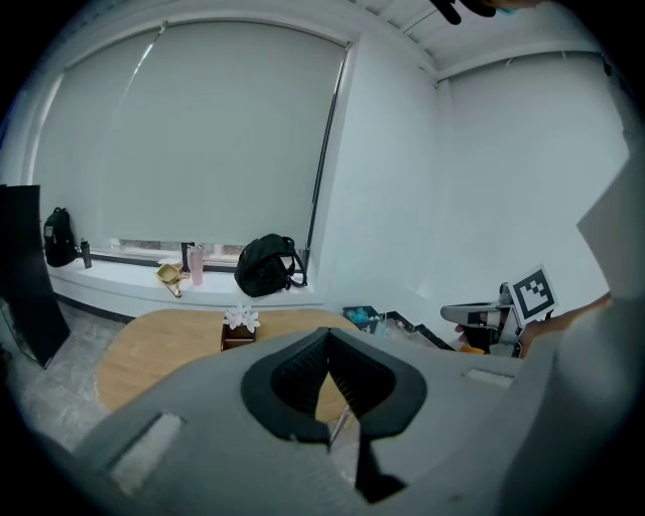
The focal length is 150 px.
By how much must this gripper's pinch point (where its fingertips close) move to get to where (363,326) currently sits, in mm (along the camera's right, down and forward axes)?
(257, 433, 859)

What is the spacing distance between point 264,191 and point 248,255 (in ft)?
1.48

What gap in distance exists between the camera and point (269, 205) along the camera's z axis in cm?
98.1

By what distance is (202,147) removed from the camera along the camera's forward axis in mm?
693

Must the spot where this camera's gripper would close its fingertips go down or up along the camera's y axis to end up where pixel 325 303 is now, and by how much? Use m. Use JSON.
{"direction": "down", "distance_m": 0.309}

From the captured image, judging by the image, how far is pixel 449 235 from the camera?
3.633 ft

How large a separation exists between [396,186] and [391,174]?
0.10 m

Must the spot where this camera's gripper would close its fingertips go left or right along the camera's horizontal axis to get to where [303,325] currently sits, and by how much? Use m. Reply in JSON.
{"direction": "left", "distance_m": 0.096}

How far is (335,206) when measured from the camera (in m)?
0.91

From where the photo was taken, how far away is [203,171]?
0.75 metres

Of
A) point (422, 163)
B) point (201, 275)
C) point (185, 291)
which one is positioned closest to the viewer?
point (185, 291)

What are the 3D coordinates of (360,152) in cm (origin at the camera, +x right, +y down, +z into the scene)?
(23.1, -66.1, 86.3)

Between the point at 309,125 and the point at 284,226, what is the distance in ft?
2.51

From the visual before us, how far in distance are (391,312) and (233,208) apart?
1683mm

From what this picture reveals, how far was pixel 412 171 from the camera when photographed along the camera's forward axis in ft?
3.46

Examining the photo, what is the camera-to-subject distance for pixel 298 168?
977 millimetres

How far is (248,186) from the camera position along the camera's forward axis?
35.13 inches

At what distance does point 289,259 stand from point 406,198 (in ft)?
3.44

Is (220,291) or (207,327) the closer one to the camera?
(207,327)

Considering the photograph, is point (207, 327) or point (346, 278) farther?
point (346, 278)

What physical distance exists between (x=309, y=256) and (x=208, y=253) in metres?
0.85

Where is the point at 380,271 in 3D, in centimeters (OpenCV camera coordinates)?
(45.9, 13.7, 120.3)

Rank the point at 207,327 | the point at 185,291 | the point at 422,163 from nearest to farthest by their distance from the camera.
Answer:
the point at 207,327 < the point at 185,291 < the point at 422,163

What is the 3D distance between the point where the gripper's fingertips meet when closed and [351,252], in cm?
95.4

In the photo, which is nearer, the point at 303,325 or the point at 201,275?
the point at 303,325

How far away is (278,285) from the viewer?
91.5cm

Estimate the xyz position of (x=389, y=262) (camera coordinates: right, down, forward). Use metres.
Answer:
(0.544, 0.064, 1.216)
